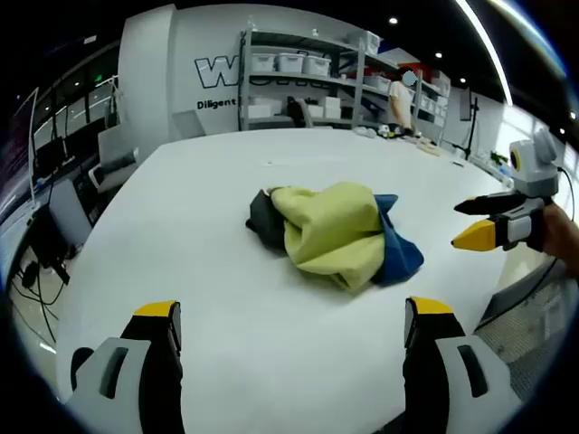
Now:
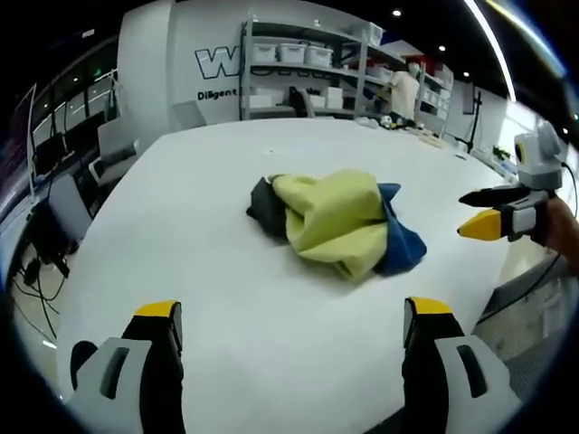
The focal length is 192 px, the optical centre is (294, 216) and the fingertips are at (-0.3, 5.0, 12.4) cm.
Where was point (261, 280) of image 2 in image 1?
[260, 291]
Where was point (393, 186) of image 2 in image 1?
[390, 197]
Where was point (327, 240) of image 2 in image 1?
[324, 253]
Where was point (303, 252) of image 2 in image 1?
[301, 265]
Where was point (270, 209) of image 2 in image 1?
[268, 221]
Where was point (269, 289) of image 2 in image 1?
[268, 300]
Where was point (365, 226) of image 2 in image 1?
[362, 238]
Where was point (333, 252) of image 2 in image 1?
[330, 265]
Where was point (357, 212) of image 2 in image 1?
[354, 224]
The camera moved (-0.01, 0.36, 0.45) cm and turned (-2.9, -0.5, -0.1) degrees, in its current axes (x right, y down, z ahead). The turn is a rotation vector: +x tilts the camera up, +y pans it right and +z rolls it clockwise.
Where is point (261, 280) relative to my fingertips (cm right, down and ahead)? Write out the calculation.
Match in image 1: (260, 291)
Lens distortion: small
With the camera's turn undone = (260, 291) rotated by (2.9, 0.5, 0.1) degrees = (262, 280)
Shift in x = 262 − 261 = 1 px, too small to triangulate
Estimated depth ≈ 20.4 cm
Right of the camera ≈ -3.7 cm
Down from the camera ≈ 7.1 cm
From the fingertips = (right, down, depth) − fingertips = (-3.7, 7.1, 20.4) − (-0.3, 5.0, 12.4) = (-3.4, 2.1, 8.0) cm
Between the fingers? no
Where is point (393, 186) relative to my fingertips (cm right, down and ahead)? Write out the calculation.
Match in image 1: (390, 197)
Lens distortion: small
With the camera's turn undone = (390, 197) rotated by (2.9, 0.5, 0.1) degrees = (393, 187)
Shift in y = 187 − 186 = 1 px, too small to triangulate
Estimated depth ≈ 28.5 cm
Right of the camera ≈ 16.4 cm
Down from the camera ≈ -5.0 cm
From the fingertips = (right, down, depth) − fingertips = (16.4, -5.0, 28.5) − (-0.3, 5.0, 12.4) = (16.7, -10.0, 16.1) cm
Between the fingers? no
